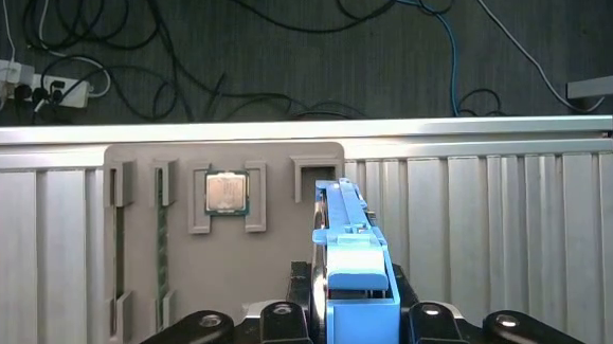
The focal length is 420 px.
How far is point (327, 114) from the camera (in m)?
1.219
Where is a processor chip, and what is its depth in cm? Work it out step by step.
Position in the image: (227, 195)
Endpoints: (205, 193), (248, 193)
Apparent size = 248 - 205 = 43 px
Real size ≈ 3.5 cm
Depth = focal length · real size / apparent size = 420 · 3.5 / 43 = 34.2 cm
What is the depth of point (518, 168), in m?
0.406
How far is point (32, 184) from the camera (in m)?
0.354
